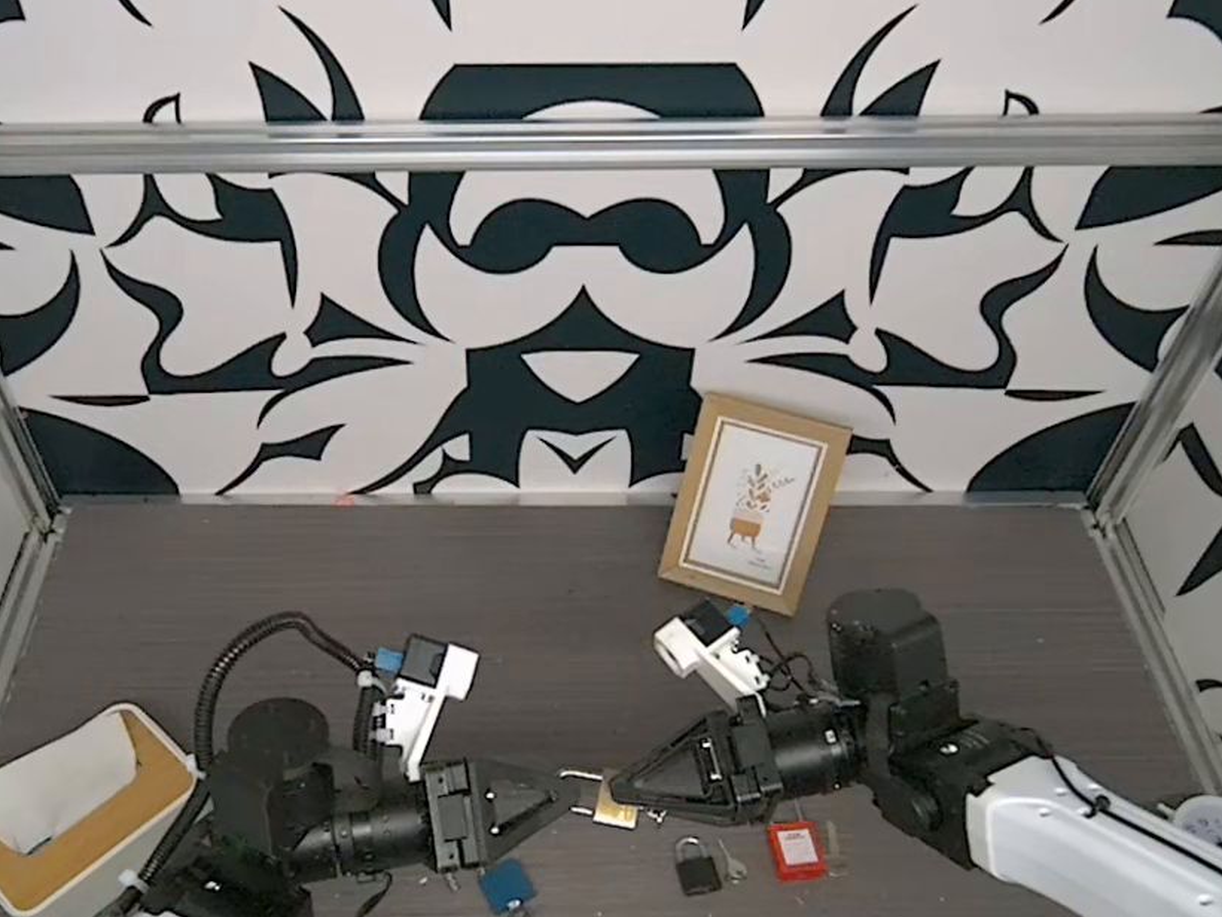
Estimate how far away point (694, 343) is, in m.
1.139
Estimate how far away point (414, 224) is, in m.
1.034
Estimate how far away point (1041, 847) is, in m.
0.588
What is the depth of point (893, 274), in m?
1.077
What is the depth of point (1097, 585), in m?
1.220
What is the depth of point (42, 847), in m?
0.916
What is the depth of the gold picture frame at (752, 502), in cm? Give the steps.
Endpoints: (677, 483), (828, 522)
Actual size ~ 15.1 cm
Size in pixels = sqrt((828 - 677)**2 + (522 - 483)**2) = 156 px
Focal length ~ 1130 px
Distance from the camera = focal length * actual size / size in pixels = 1130 * 15.1 / 156 = 109.4 cm
